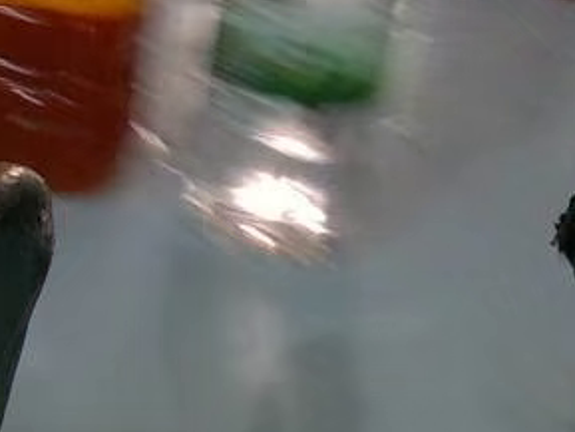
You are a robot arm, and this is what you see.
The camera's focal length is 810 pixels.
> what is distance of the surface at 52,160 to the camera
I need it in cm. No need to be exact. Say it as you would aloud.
twenty-four centimetres
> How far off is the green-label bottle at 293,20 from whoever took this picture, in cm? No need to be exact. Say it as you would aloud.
twenty-one centimetres
